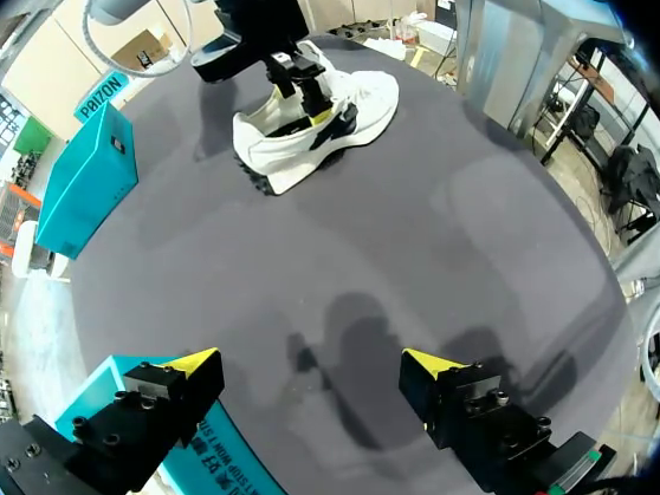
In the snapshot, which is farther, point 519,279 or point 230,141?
point 230,141

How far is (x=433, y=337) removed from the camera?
10.18 inches

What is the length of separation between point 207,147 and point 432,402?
505mm

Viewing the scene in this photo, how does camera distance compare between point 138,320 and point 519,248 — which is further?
point 138,320

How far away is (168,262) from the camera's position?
33.9 cm

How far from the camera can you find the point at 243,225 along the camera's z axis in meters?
0.341

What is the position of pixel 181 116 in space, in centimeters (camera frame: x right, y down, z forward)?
(-36.3, -33.6, 48.3)

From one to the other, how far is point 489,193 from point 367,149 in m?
0.196

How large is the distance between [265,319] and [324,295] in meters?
0.079

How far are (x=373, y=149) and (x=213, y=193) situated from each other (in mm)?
262

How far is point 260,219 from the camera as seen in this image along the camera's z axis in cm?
33.9

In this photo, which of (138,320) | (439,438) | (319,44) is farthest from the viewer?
(319,44)

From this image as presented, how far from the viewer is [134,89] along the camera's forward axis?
4.508ft

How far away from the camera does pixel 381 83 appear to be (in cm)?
33.2

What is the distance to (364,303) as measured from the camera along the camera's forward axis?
0.929 ft

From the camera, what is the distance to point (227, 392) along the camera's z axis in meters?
0.262

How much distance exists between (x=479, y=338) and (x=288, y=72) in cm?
35.5

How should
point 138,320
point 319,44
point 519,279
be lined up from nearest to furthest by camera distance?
point 519,279 < point 138,320 < point 319,44

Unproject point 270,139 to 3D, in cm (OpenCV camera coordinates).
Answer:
(-7.0, -13.0, 27.5)

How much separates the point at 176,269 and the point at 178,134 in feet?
1.122

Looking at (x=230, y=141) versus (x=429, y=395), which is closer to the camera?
(x=429, y=395)

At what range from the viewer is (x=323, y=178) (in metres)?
0.349

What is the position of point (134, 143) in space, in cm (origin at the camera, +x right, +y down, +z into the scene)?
(-53.6, -30.1, 49.3)
